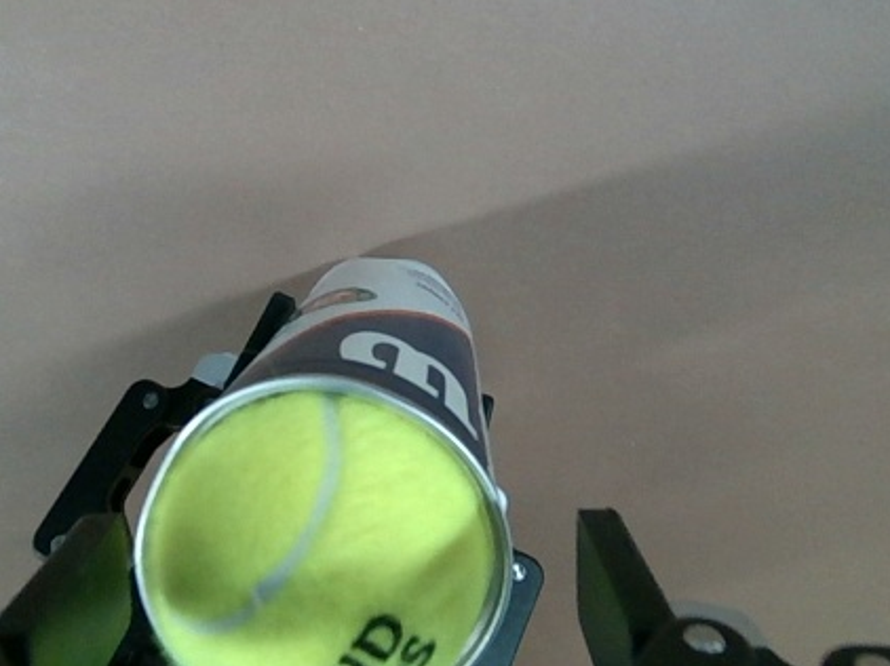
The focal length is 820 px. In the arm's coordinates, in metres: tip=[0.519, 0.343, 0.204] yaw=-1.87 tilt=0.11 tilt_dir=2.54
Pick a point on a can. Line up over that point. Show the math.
Can: pixel (359, 460)
Spot straight below the gripper: (351, 530)
Offset right in the image ≈ 0.003 m
Offset up in the image ≈ 0.021 m
Image right, in the arm's axes = (cos(yaw), sin(yaw)) = (cos(-1.87), sin(-1.87)) = (-0.295, -0.956)
Image up, in the arm's axes = (-sin(yaw), cos(yaw)) = (0.956, -0.295)
Move = offset right × image right + offset up × image up = 0.003 × (-0.295, -0.956) + 0.021 × (0.956, -0.295) = (0.019, -0.009) m
Goal = tip + move = (0.519, 0.343) + (0.019, -0.009) = (0.538, 0.334) m
Distance to move = √(0.019² + (-0.009)²) = 0.021 m
Already lined up (within 0.02 m)? 0.021 ≥ 0.02, so no
